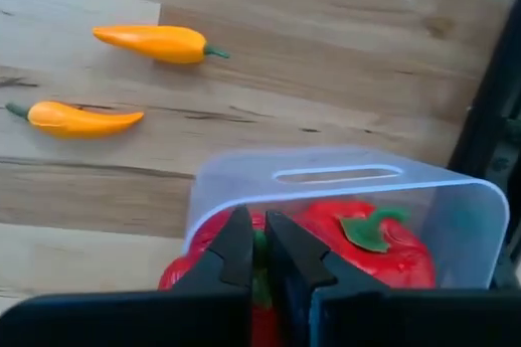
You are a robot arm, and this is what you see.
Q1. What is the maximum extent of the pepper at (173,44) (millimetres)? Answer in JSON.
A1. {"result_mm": 54}

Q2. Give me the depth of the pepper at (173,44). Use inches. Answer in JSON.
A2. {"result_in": 6.3}

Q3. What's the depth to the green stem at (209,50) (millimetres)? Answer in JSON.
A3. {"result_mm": 169}

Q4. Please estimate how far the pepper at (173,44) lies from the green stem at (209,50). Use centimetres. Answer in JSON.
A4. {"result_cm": 1.9}

